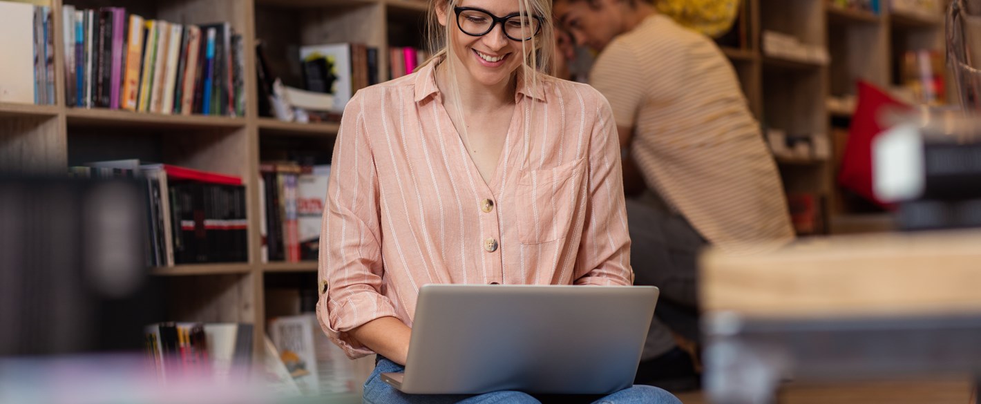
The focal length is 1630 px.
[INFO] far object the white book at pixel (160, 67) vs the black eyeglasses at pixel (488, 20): white book
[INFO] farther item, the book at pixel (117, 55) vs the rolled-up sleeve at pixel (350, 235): book
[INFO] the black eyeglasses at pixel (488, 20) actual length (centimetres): 14
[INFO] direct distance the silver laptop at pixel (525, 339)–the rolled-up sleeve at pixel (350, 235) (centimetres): 44
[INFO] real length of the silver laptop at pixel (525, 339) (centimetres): 37
